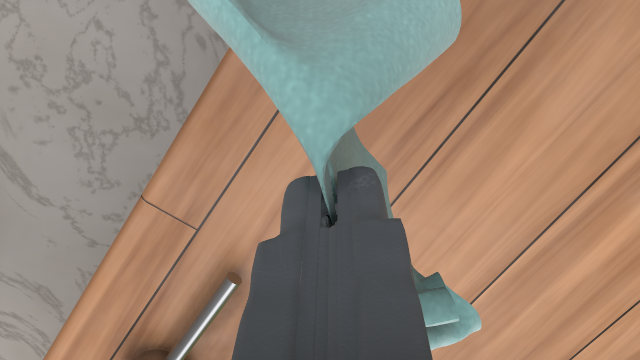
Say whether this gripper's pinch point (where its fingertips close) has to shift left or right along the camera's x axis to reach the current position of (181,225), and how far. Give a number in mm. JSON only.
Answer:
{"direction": "left", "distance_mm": 133}

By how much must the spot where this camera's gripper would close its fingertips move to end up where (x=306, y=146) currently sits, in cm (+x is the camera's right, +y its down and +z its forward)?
(-0.9, -1.8, -2.4)

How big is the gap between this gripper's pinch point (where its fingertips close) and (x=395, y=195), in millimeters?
341

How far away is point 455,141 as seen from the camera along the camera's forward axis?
465mm

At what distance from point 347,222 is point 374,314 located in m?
0.033

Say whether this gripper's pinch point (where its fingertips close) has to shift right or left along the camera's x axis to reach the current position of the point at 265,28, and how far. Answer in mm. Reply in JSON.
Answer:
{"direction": "left", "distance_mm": 20}

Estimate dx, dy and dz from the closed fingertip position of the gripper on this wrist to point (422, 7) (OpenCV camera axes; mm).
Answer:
(24, -60, 9)

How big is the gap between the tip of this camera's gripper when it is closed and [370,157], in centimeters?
7.1

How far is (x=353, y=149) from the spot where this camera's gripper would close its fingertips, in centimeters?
5.4

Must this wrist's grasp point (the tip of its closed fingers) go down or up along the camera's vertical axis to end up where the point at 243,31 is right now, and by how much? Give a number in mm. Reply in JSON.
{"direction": "up", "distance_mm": 48}

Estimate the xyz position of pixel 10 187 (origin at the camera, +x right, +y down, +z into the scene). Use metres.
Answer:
(-0.786, 0.019, 1.408)

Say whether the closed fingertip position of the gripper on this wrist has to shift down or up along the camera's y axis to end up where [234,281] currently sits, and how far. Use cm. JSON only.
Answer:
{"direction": "down", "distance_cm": 8.3}

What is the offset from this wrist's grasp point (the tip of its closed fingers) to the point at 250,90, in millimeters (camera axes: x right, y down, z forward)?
(-62, -83, 296)

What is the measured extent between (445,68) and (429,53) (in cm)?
28.9

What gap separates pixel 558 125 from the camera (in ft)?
1.498

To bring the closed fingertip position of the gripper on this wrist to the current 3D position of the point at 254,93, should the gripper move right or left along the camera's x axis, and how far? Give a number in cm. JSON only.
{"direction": "left", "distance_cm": 5.9}

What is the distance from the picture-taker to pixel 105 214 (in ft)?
4.714

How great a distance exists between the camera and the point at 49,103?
1.305 m

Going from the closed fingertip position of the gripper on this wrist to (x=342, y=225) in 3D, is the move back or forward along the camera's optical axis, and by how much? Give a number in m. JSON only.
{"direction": "back", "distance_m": 0.032}

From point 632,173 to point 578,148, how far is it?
0.181ft
